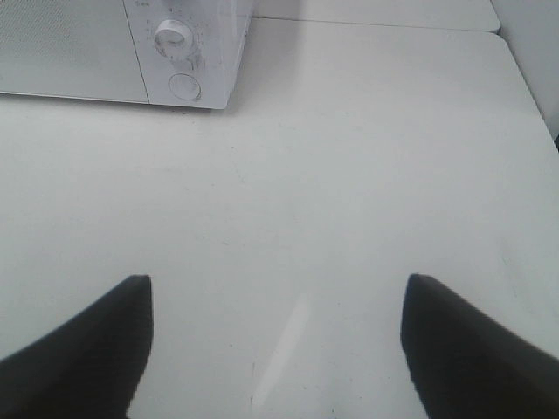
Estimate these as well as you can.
Suppose a grasp at the current spot misses the round button at (183,85). Seen from the camera, which side of the empty grasp is the round button at (183,85) on, right or left?
Options: right | left
left
If the photo were mistakenly rotated 180 degrees and then flipped left-to-right, which side of centre would the round button at (183,85) be on, left or right?
Options: left | right
left
